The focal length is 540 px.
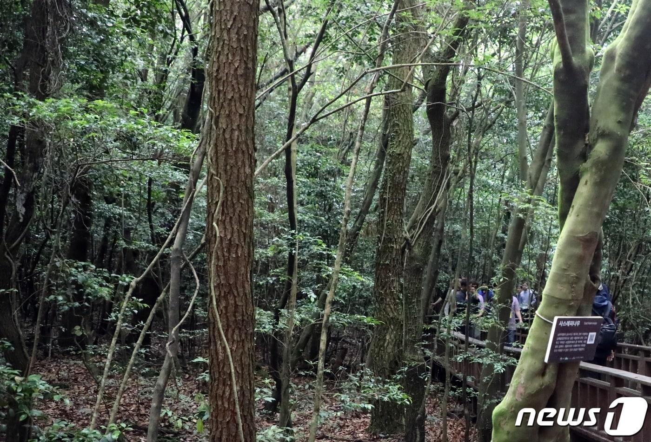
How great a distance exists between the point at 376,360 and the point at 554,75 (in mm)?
5704

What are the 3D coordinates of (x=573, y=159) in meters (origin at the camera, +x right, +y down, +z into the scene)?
(1.65, -0.41, 3.59)

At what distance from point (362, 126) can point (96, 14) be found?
17.9 feet

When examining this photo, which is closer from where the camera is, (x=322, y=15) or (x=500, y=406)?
(x=500, y=406)

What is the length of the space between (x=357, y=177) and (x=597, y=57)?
7.13 meters

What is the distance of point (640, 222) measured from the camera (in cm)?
1245

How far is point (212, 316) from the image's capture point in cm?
380

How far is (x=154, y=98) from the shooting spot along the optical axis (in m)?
11.6

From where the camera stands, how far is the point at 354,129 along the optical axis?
1464cm

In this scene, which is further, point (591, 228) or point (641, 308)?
point (641, 308)

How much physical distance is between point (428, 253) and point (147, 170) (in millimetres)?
4534

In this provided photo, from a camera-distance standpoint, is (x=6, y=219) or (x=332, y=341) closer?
(x=6, y=219)

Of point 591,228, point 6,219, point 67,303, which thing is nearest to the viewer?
point 591,228

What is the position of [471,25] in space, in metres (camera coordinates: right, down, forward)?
(1.90, -2.55, 7.02)

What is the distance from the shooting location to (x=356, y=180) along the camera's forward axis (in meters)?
14.4

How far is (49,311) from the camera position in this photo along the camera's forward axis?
39.8ft

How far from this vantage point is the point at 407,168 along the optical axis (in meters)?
8.56

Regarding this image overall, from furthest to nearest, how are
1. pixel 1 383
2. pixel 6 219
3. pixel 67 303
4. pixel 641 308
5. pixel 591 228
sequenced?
pixel 641 308 → pixel 6 219 → pixel 67 303 → pixel 1 383 → pixel 591 228

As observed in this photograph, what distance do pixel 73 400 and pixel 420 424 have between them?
5.00 meters

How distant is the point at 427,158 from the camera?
14055 mm

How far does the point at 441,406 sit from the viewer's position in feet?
35.4

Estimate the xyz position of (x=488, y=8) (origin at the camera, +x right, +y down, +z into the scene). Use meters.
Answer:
(1.82, -2.38, 6.02)

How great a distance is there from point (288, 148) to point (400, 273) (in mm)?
4023
